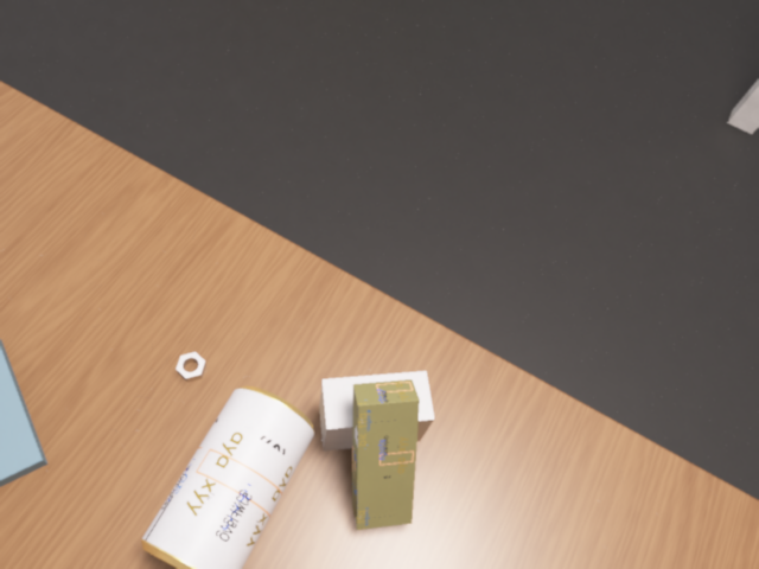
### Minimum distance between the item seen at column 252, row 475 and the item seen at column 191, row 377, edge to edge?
4.0 cm.

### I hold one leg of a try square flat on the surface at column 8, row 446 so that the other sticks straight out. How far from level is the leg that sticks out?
90°.

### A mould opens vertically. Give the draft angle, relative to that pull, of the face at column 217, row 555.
55°.

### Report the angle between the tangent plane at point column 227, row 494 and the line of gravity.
80°.

